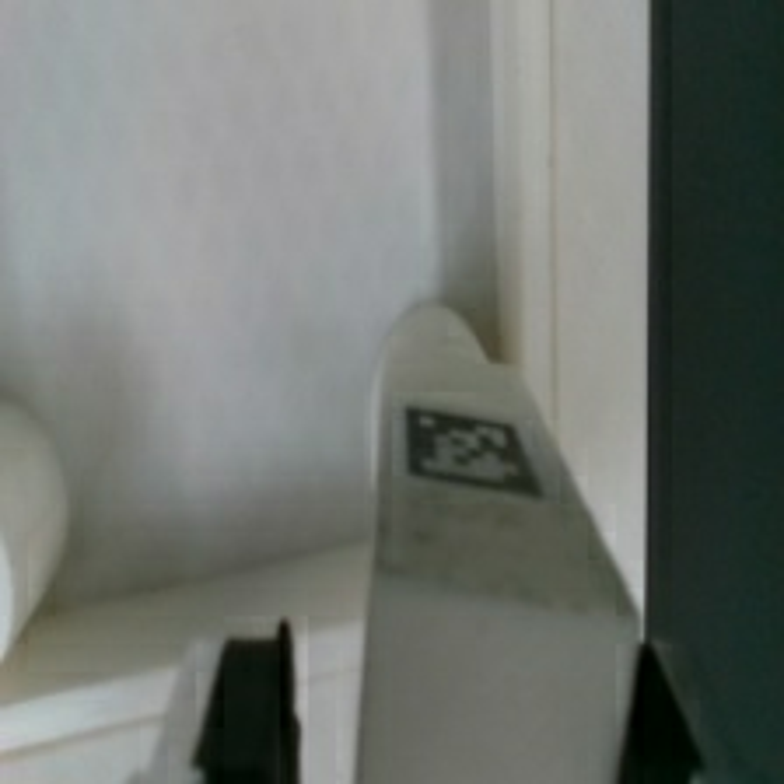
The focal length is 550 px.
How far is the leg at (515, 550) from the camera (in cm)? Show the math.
Real size ≈ 2.9 cm
Edge pixels: (376, 542), (610, 556)
Apparent size = √((610 − 376)² + (556 − 542)²) = 234 px
Distance = focal length × real size ÷ apparent size = 550 × 2.9 ÷ 234 = 6.8 cm
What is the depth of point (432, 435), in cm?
9.2
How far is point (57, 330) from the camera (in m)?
0.140
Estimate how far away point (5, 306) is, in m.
0.138
